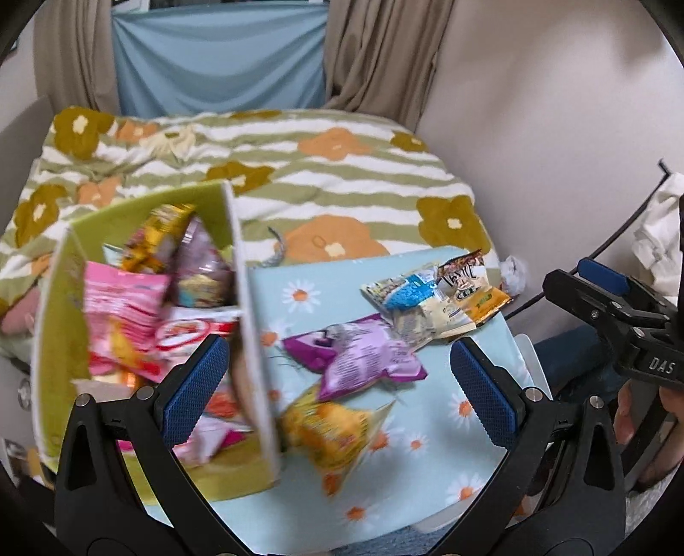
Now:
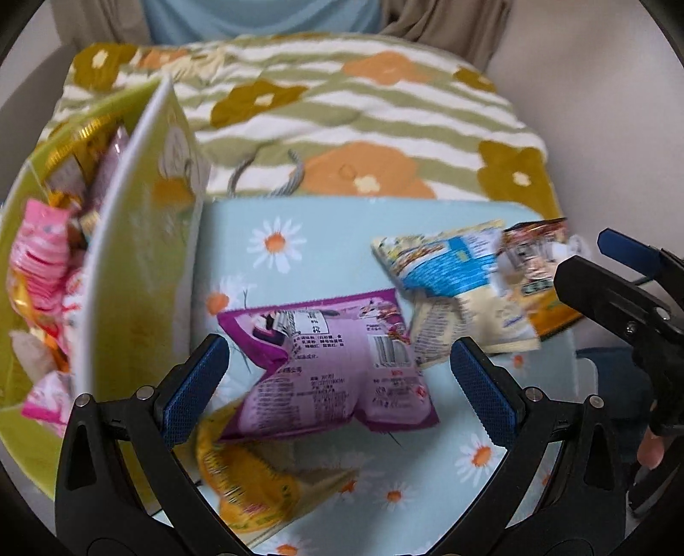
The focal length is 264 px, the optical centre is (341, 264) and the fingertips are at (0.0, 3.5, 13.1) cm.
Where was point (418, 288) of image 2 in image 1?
[394, 307]
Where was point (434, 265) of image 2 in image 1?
[402, 292]
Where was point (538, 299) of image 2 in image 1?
[468, 300]
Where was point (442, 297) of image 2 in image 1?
[410, 308]
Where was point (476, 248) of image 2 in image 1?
[424, 278]
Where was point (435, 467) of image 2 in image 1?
[437, 419]
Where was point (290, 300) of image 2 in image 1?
[322, 326]
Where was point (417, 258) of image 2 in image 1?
[392, 290]
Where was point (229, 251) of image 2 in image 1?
[270, 304]
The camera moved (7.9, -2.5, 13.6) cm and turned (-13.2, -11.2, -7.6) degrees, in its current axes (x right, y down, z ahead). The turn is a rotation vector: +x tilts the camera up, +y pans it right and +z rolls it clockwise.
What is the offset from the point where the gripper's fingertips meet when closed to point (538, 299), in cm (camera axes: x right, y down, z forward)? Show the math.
Same point in image 1: (468, 300)
Lens distortion: large, but it mostly cancels out here
Without the rotation = (468, 300) rotated by (13.2, 11.2, 7.6) degrees = (534, 262)
Parallax in y = 262 − 299 = -37 px
Pixels from centre = 262 − 264 = -2 px
Depth = (focal length × move down − pixels from centre × move ahead) / parallax = (264 × (-2.5) − (-2) × 13.6) / (-37) = (-660 − (-27.2)) / (-37) = -632.8 / (-37) = 17.1 cm
Right of the camera ≈ 16.2 cm
Down from the camera ≈ 2.8 cm
Offset = (right, down, depth) − fingertips = (16.2, 2.8, 17.1) − (0.0, 3.5, 13.1) = (16.2, -0.7, 4.0) cm
Between the fingers? no
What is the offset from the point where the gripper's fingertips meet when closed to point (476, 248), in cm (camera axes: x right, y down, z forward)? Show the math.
Same point in image 1: (424, 278)
Lens distortion: too large to triangulate
Depth by eye ≈ 17.6 cm
Right of the camera ≈ 10.0 cm
Down from the camera ≈ -1.2 cm
Offset = (right, down, depth) − fingertips = (10.0, -1.2, 17.6) − (0.0, 3.5, 13.1) = (10.0, -4.7, 4.5) cm
Between the fingers? no
